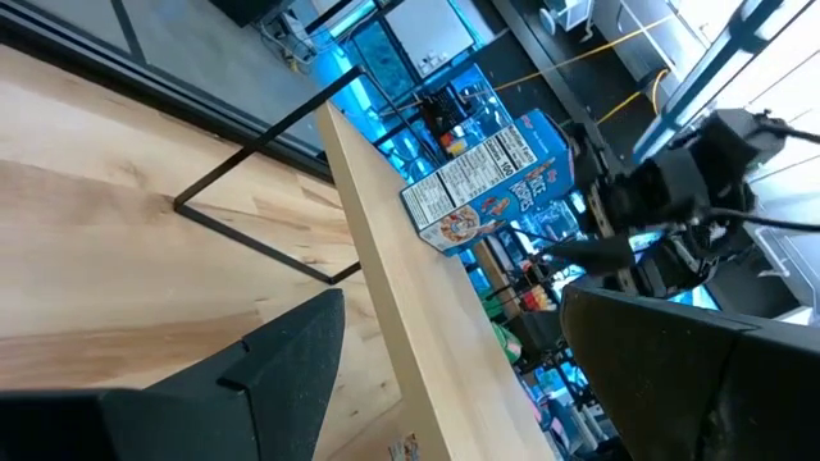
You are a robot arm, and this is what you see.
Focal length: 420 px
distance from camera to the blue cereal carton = 27.5 centimeters.
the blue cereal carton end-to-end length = 11.4 centimeters.
